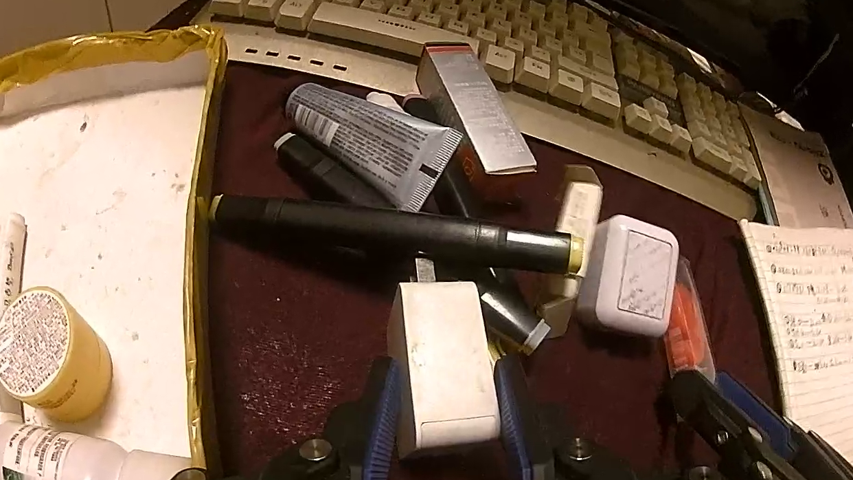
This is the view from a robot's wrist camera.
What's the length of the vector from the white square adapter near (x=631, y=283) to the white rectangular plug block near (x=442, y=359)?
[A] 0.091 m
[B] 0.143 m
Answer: A
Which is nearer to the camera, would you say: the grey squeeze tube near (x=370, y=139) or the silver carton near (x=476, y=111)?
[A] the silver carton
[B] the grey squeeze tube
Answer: B
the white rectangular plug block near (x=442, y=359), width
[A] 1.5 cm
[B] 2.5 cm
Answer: B
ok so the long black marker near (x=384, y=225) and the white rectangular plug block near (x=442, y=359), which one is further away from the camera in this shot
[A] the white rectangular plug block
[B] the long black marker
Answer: B
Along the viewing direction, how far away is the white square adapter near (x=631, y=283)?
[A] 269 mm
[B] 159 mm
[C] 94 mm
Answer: B
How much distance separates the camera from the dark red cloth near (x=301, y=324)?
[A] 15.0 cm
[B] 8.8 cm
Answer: A
